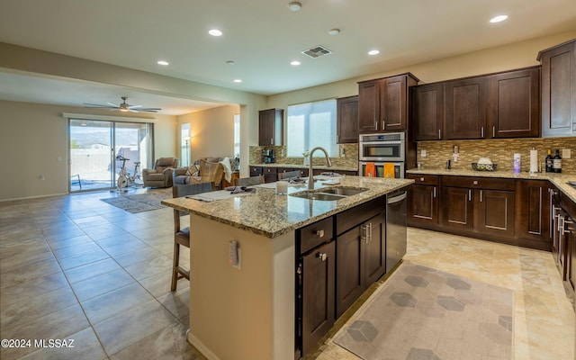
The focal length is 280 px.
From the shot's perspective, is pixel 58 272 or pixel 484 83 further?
pixel 484 83

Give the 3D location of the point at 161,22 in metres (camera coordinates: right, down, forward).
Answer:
(-1.46, -1.81, 3.18)

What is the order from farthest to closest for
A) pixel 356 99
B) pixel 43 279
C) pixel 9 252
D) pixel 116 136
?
pixel 116 136, pixel 356 99, pixel 9 252, pixel 43 279

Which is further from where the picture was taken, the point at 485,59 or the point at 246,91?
the point at 246,91

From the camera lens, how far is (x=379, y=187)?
2596 millimetres

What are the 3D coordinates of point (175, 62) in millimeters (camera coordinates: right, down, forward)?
(-1844, -1933, 4531)

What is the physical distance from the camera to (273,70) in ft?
16.5

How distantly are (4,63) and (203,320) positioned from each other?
14.7 feet

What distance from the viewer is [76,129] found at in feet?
28.8

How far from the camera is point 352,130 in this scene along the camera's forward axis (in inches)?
209

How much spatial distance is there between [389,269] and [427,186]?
6.48 ft

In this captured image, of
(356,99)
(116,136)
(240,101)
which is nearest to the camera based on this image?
(356,99)

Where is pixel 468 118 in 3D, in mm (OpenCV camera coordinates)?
(2652, -906, 4047)

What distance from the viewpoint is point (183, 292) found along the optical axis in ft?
8.12

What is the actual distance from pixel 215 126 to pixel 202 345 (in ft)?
27.2

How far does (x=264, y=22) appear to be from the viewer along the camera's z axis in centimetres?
318

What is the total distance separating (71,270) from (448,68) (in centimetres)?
579

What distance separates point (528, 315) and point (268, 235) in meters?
2.25

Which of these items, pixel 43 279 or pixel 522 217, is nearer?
pixel 43 279

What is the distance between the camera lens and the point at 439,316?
2105 mm

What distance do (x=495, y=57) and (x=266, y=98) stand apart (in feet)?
15.8

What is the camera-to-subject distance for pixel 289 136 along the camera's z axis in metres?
6.74

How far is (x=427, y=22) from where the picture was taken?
10.4ft
